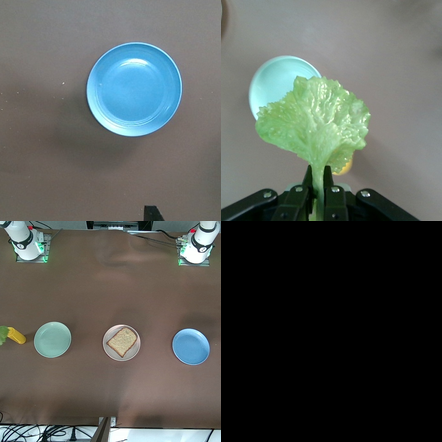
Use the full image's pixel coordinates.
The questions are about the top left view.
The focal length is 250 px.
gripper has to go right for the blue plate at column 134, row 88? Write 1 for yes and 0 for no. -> 1
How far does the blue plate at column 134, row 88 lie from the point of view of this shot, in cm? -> Somewhere near 53.9 cm.
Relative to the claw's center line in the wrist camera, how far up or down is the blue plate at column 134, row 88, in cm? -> Approximately 9.0 cm up.
